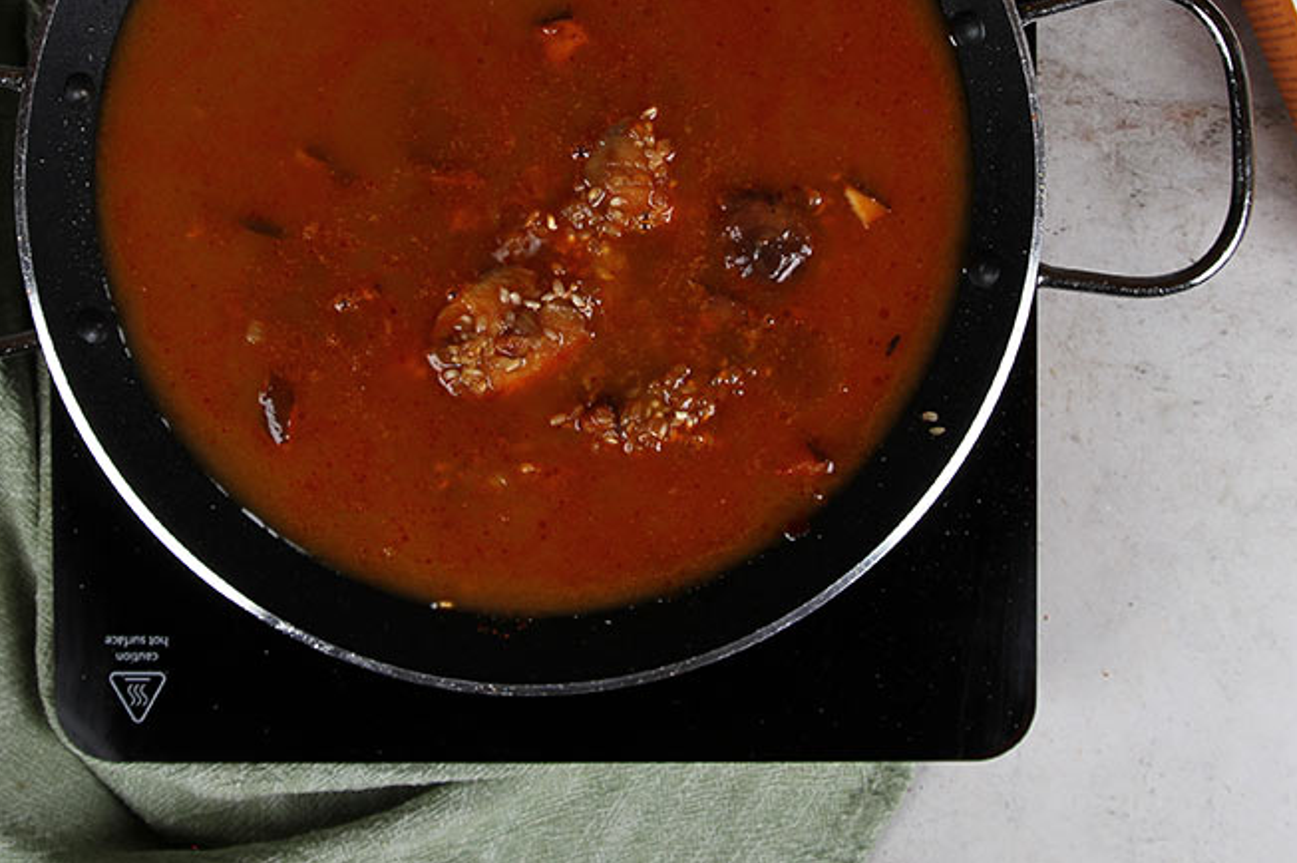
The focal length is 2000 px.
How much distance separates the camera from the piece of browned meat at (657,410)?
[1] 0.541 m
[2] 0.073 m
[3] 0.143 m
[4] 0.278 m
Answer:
[1] 0.541 m
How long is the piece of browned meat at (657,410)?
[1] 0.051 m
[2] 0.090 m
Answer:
[1] 0.051 m
